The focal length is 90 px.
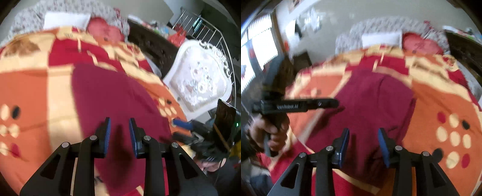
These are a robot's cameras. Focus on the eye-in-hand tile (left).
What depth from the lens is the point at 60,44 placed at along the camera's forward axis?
300 mm

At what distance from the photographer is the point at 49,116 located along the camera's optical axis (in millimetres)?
141

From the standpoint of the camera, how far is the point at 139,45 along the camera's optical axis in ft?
3.537

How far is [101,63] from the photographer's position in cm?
27.3

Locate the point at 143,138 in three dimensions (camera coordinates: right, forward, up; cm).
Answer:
(2.6, 8.7, -4.1)

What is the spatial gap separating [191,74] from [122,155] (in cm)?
63.1

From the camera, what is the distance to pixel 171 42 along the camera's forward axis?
0.784 meters

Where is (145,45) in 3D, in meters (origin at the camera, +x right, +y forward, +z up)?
(0.335, 1.015, 0.668)

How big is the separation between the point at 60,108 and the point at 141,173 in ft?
0.673

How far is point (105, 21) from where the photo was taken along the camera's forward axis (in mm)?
701

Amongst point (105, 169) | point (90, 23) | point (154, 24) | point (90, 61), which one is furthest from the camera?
point (154, 24)

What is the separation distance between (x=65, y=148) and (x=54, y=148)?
0.089 meters

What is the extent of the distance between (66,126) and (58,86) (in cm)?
9.7

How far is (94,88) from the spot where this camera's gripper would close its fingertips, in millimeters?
92

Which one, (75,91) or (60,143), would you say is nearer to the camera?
(60,143)

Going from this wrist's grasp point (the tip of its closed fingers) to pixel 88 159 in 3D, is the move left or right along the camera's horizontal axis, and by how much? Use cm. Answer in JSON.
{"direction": "left", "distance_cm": 2.4}

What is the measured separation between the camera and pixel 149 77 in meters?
0.439

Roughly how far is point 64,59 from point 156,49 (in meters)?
1.043

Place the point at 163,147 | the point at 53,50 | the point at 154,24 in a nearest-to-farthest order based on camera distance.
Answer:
the point at 163,147 < the point at 53,50 < the point at 154,24

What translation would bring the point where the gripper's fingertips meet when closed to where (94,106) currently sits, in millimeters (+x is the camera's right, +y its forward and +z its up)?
(-46, 39, 19)

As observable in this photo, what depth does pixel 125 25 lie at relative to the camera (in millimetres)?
870

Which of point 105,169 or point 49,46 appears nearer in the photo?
point 105,169

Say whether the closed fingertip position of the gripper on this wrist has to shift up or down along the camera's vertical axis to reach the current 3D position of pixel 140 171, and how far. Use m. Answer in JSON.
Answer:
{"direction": "down", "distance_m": 0.103}

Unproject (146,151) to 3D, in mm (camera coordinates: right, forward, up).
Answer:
(25, 73, -50)

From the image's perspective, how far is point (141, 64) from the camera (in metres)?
0.587

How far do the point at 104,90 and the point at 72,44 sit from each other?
32.9 centimetres

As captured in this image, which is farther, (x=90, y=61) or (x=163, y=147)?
(x=90, y=61)
